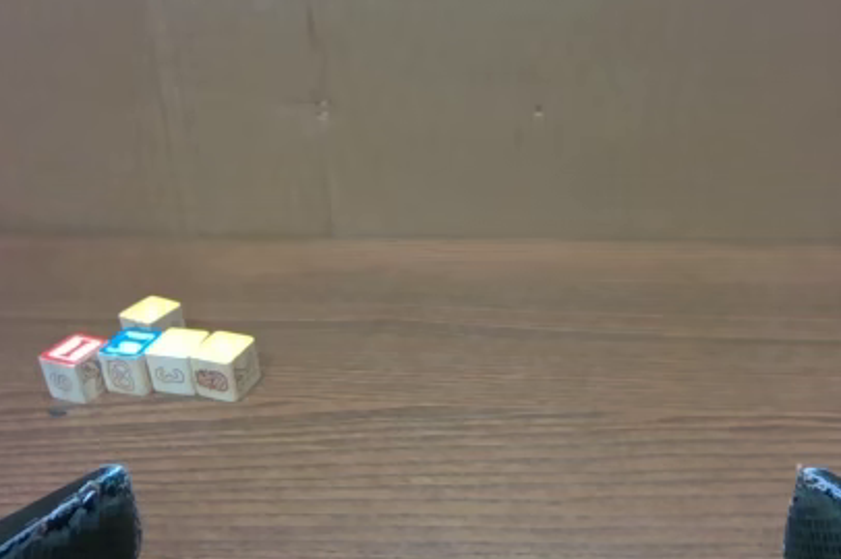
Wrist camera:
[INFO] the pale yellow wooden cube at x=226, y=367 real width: 3.8 cm
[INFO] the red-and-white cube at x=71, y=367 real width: 3.4 cm
